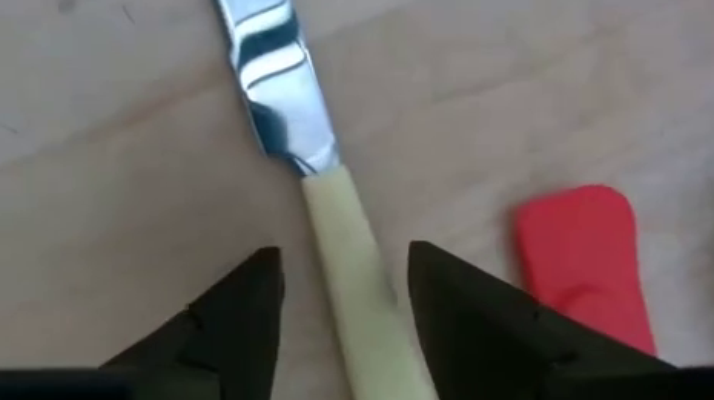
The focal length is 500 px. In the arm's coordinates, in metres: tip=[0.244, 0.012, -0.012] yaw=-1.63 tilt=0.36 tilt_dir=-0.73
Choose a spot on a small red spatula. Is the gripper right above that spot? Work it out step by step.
Small red spatula: pixel (582, 261)
Where the gripper would land: (337, 260)
Gap right in the picture ≈ 0.055 m
Gap up in the picture ≈ -0.001 m
Picture right, in the arm's axes = (cos(yaw), sin(yaw)) = (cos(-1.63), sin(-1.63)) = (-0.059, -0.998)
Picture up, in the arm's axes = (-sin(yaw), cos(yaw)) = (0.998, -0.059)
Move = gap right · picture right + gap up · picture up = 0.055 · (-0.059, -0.998) + (-0.001) · (0.998, -0.059) = (-0.004, -0.055) m
New position = tip + move = (0.244, 0.012) + (-0.004, -0.055) = (0.240, -0.043) m
Distance to move = √((-0.004)² + (-0.055)²) = 0.055 m
Lined up (within 0.02 m)? 0.055 ≥ 0.02, so no
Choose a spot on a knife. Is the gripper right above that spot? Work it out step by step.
Knife: pixel (310, 184)
Where the gripper would land: (337, 260)
Gap right in the picture ≈ -0.007 m
Gap up in the picture ≈ 0.018 m
Picture right, in the arm's axes = (cos(yaw), sin(yaw)) = (cos(-1.63), sin(-1.63)) = (-0.059, -0.998)
Picture up, in the arm's axes = (-sin(yaw), cos(yaw)) = (0.998, -0.059)
Move = gap right · picture right + gap up · picture up = -0.007 · (-0.059, -0.998) + 0.018 · (0.998, -0.059) = (0.018, 0.006) m
New position = tip + move = (0.244, 0.012) + (0.018, 0.006) = (0.262, 0.018) m
Distance to move = √(0.018² + 0.006²) = 0.019 m
Lined up (within 0.02 m)? 0.019 < 0.02, so yes
